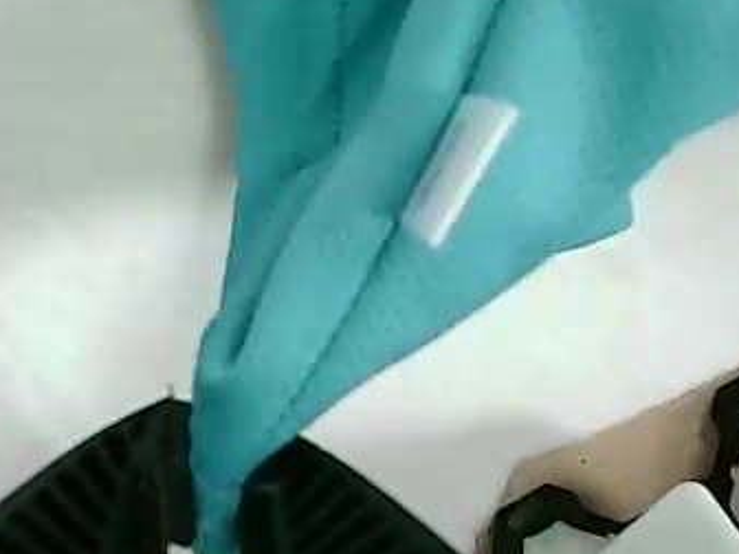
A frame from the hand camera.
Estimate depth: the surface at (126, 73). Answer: 6.0 inches
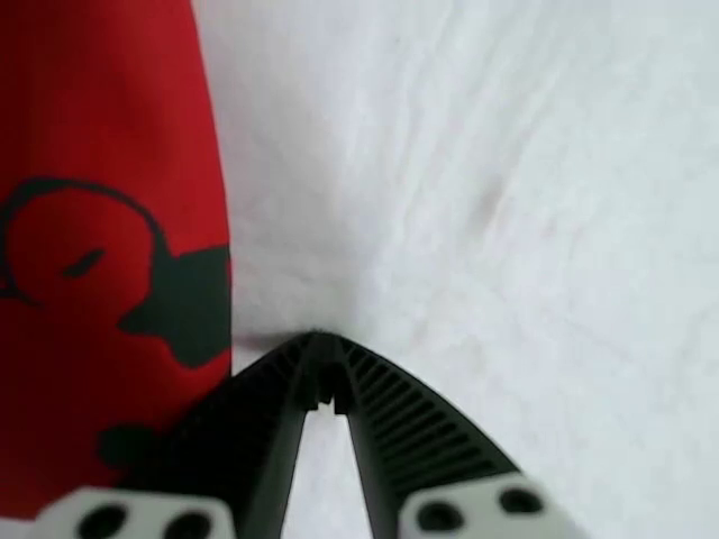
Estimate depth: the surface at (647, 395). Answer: 6.7 inches
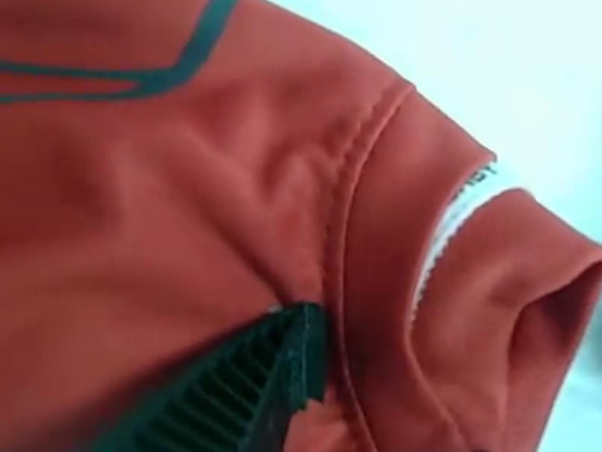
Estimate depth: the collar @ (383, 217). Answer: 4.9 inches
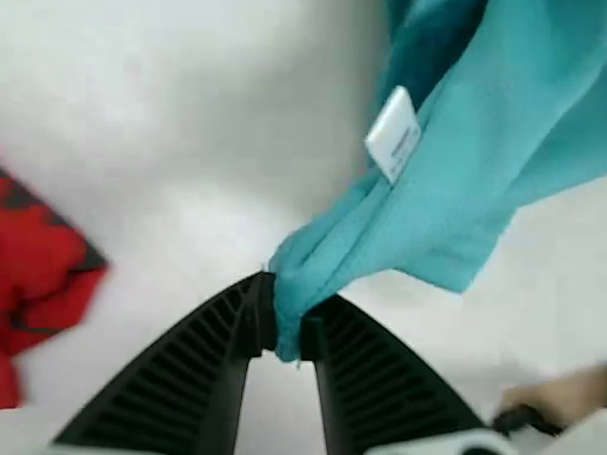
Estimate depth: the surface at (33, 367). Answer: 8.7 inches
